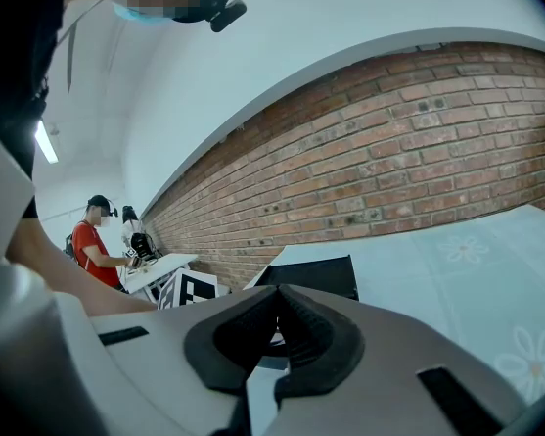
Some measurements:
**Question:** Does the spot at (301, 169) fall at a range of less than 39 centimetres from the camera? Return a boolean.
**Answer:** false

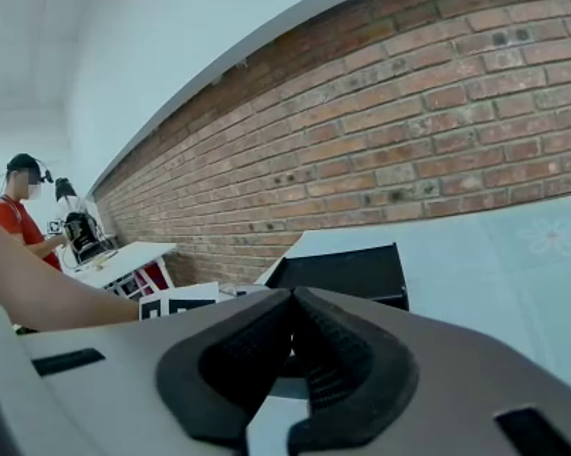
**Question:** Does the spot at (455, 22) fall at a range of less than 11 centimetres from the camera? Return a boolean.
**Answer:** false

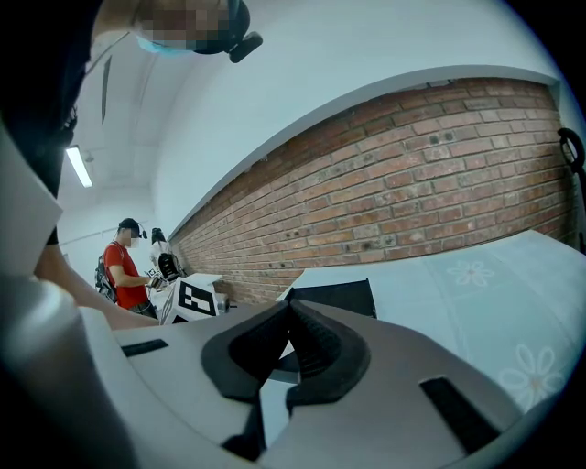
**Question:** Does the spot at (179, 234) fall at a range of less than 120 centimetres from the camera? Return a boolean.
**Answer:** false

